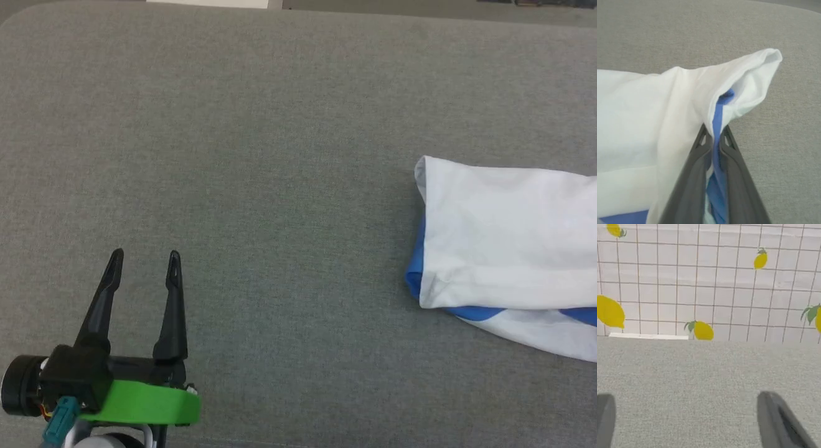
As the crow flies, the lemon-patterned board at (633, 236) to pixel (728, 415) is 67.9 cm.
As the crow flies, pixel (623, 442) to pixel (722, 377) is 13.9 cm.
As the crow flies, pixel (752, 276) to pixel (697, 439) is 70.3 cm.
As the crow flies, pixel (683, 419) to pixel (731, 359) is 13.3 cm.
